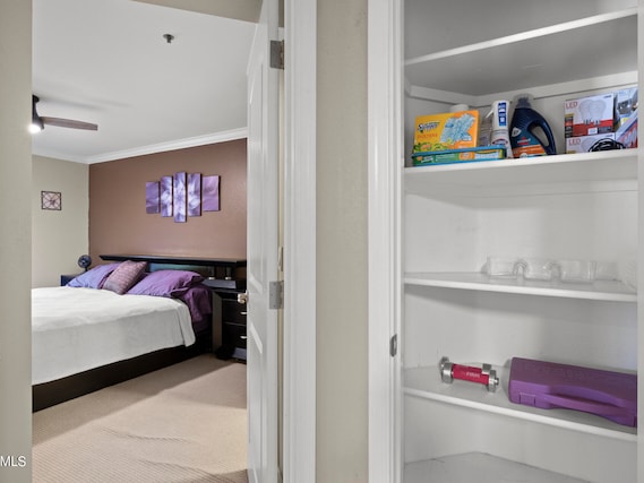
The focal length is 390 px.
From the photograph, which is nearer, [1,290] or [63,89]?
[1,290]

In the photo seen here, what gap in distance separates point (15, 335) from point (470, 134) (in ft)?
5.11

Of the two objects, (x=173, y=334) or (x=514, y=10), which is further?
(x=173, y=334)

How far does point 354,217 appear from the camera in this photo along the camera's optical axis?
1162 mm

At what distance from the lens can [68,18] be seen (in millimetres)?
2214

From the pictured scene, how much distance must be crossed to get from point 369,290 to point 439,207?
1.77ft

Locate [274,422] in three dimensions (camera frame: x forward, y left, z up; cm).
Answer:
(130, 16, -60)

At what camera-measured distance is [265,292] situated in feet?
4.40

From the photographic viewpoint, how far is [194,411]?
9.87 ft

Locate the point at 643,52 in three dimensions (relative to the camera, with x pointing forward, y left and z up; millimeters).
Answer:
(711, -564, 332)

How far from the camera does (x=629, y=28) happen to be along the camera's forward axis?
40.6 inches

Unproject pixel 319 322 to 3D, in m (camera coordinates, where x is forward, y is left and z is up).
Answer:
(1.19, 0.01, -0.25)

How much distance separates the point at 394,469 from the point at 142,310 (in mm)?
3148

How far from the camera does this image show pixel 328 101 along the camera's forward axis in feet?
3.88

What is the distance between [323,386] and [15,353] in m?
0.99

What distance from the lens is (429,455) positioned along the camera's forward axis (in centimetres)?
147

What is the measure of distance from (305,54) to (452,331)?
109cm

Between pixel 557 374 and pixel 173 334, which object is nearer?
pixel 557 374

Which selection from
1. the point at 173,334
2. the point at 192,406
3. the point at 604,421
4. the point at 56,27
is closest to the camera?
the point at 604,421

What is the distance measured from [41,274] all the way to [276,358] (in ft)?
17.4

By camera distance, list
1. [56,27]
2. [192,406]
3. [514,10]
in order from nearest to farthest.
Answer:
1. [514,10]
2. [56,27]
3. [192,406]

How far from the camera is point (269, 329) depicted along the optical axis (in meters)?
1.30

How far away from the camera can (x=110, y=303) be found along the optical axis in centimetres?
370
